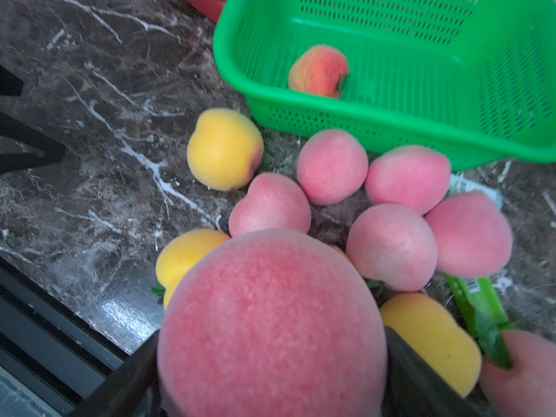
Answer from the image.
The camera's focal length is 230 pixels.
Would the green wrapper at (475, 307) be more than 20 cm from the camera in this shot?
yes
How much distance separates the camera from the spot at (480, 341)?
~22.9 cm
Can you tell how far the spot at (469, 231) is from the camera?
~21.6 cm
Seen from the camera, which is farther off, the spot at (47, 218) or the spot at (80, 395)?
the spot at (47, 218)
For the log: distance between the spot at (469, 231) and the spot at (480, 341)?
~10.2 cm
